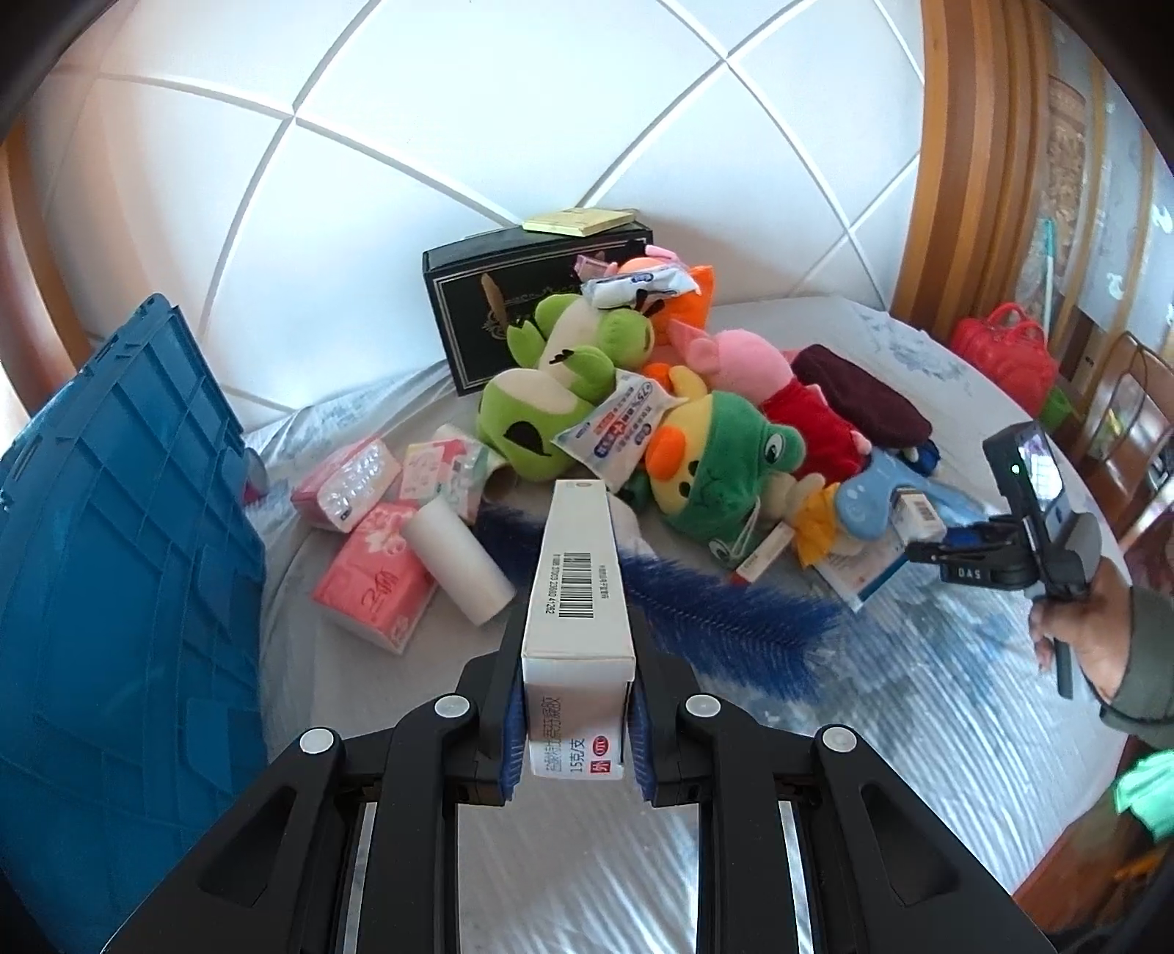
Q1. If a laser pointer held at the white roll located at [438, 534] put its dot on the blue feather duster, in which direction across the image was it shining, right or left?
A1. right

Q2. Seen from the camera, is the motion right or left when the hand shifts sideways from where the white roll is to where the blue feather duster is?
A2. right

